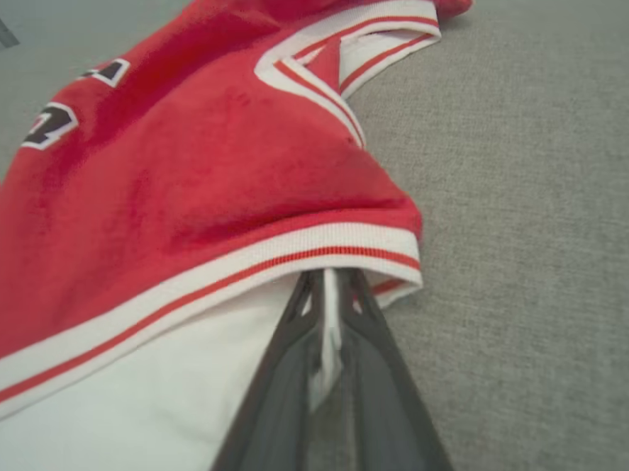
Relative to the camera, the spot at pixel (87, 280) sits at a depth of 11.4 cm.
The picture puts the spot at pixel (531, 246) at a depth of 10.7 cm.
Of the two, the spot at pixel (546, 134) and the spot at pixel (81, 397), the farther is the spot at pixel (546, 134).
